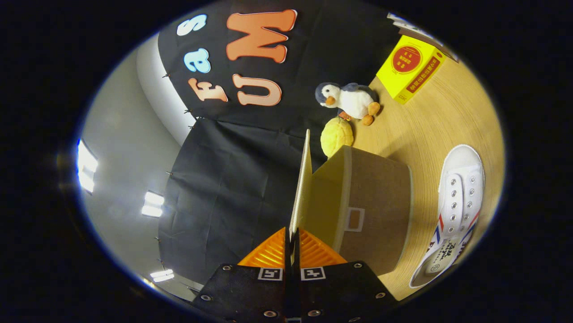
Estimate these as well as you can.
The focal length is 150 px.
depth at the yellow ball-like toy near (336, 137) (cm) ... 50.8
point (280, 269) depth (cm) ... 6.6
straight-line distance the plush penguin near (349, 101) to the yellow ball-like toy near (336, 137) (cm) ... 16.0
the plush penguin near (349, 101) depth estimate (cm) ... 39.7
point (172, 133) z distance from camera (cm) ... 224.8
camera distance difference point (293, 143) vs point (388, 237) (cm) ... 98.0
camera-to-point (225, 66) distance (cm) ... 55.7
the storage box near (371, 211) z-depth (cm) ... 17.5
